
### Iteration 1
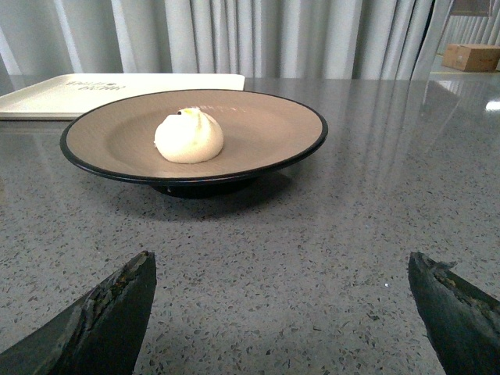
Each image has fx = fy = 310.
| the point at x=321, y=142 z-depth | 236mm. |
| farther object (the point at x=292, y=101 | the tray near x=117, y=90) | The tray near x=117, y=90. |

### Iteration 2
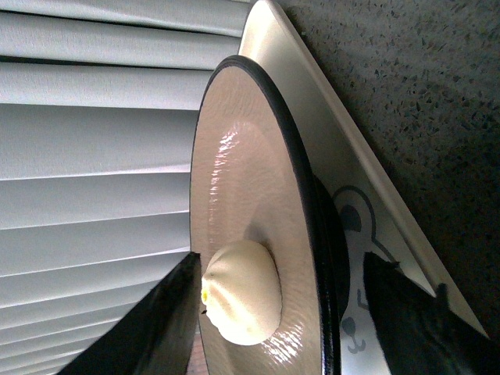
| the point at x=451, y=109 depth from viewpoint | 97mm. |
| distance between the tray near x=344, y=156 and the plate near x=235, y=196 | 113mm. |
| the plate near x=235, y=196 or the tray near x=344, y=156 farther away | The plate. |
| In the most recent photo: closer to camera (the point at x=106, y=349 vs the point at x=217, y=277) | The point at x=106, y=349. |
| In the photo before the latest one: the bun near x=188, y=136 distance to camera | 245mm. |
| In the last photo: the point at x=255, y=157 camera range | 197mm. |
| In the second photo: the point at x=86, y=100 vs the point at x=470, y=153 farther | The point at x=86, y=100. |
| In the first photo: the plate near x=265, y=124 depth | 324mm. |
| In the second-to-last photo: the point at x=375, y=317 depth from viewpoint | 158mm. |
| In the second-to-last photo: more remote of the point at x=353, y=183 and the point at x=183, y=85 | The point at x=183, y=85. |
